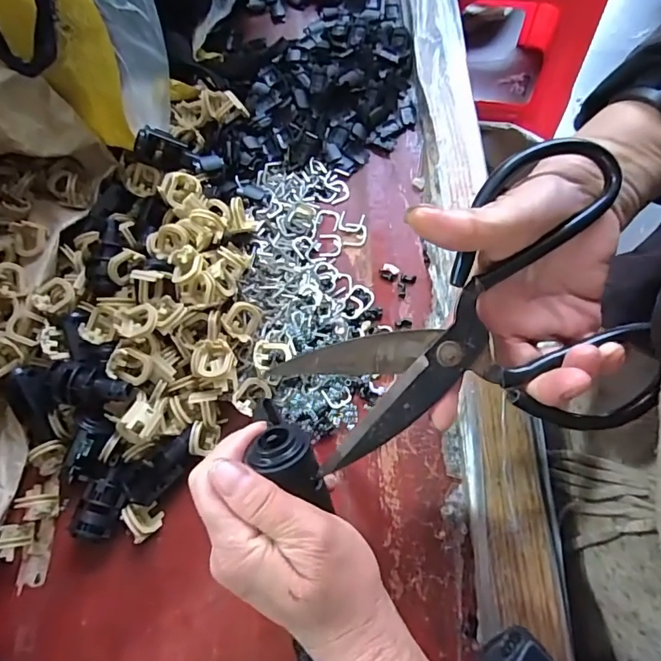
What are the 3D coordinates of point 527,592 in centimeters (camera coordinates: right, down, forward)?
(11.0, 14.5, 27.8)

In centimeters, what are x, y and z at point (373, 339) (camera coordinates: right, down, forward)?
(2.0, 0.3, 22.5)

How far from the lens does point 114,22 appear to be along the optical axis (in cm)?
30.1

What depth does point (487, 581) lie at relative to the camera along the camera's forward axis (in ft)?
0.925

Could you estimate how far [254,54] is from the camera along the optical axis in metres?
0.421

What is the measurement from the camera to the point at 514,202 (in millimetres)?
213

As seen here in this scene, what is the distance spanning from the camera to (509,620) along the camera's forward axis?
0.275 m

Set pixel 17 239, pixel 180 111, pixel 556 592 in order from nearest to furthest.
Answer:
pixel 556 592 → pixel 17 239 → pixel 180 111

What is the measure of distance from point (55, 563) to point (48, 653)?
0.050 metres

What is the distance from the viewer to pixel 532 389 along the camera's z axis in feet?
0.772

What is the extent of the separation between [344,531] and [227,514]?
5.1 cm

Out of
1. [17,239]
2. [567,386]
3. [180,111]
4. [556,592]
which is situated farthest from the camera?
[180,111]

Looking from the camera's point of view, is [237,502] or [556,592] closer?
[237,502]

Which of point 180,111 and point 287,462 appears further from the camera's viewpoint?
point 180,111

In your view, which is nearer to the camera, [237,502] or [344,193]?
[237,502]

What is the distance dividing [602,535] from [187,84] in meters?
0.426

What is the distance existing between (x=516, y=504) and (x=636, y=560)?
0.205ft

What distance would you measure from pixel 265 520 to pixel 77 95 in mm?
320

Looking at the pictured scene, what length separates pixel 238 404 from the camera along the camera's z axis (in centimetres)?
31.4

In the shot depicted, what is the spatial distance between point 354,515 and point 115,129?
32.4 cm

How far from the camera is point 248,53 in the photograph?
0.421m

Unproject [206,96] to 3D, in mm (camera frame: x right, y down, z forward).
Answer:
(-98, -185, 365)

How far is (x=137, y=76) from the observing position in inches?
13.20
